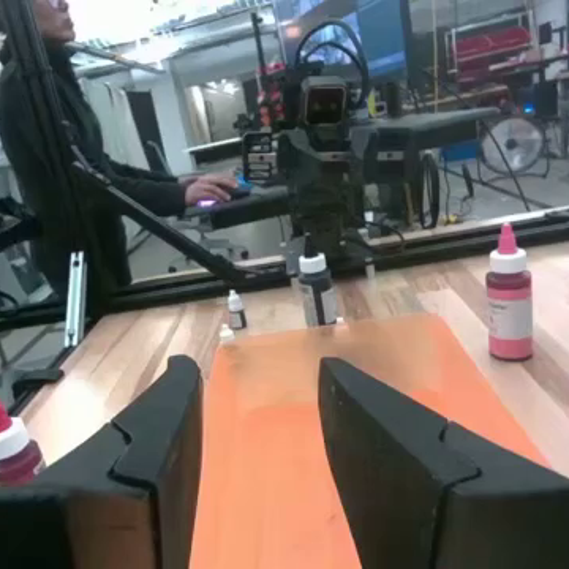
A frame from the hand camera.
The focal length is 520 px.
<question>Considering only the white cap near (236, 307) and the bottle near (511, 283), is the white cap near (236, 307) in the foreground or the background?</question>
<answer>the background</answer>
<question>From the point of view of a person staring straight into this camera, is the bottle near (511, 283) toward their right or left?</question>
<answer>left</answer>
